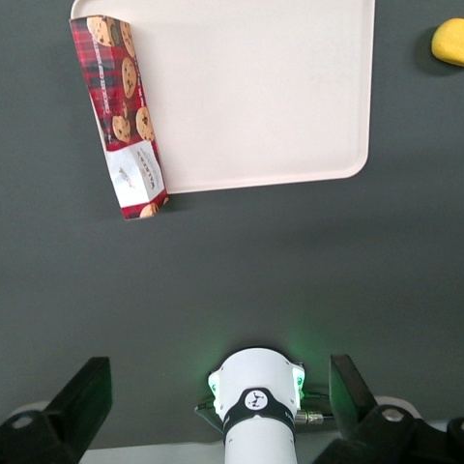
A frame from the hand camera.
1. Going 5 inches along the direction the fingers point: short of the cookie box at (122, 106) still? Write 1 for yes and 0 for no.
1
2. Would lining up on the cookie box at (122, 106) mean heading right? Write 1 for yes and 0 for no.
0
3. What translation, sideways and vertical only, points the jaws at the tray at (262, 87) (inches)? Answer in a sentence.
In the wrist camera view, aligning the jaws with the tray at (262, 87) takes a move of 1.5 inches right and 7.7 inches up.
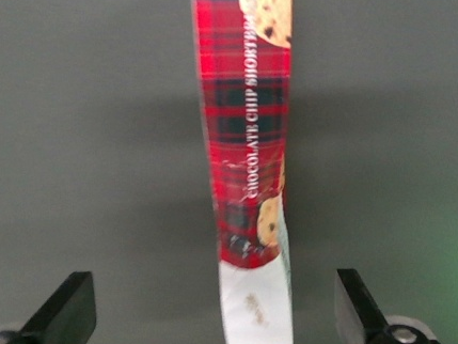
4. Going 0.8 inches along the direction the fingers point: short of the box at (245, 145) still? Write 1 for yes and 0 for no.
1
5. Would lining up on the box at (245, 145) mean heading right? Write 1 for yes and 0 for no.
1
